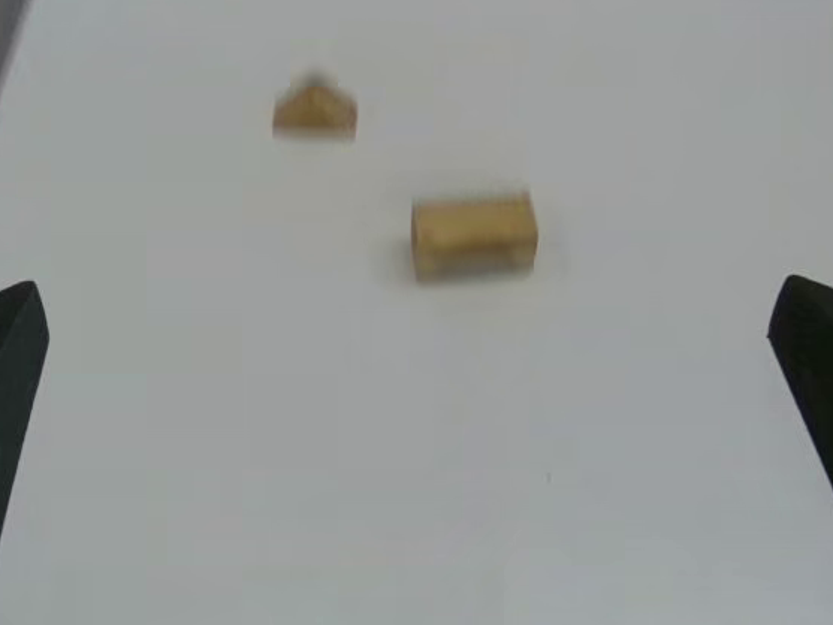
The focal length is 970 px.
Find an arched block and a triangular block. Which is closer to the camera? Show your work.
Arched block: pixel (473, 235), depth ~ 47.4 cm
Triangular block: pixel (316, 108), depth ~ 54.5 cm
Compare the depths: 47.4 < 54.5
Closer: arched block
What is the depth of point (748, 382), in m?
0.461
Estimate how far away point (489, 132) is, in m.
0.550
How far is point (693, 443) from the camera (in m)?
0.444
